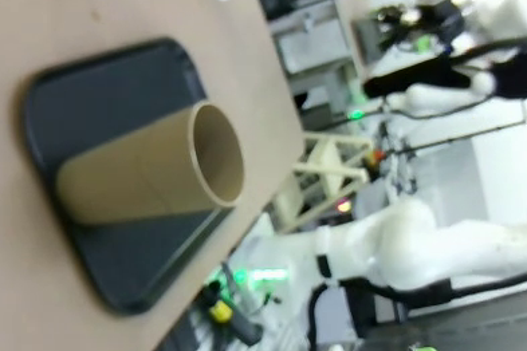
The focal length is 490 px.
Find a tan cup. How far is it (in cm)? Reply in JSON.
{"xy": [174, 166], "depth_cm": 35.6}
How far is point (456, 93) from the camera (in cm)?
208.9
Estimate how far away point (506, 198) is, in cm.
294.5
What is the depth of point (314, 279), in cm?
100.1
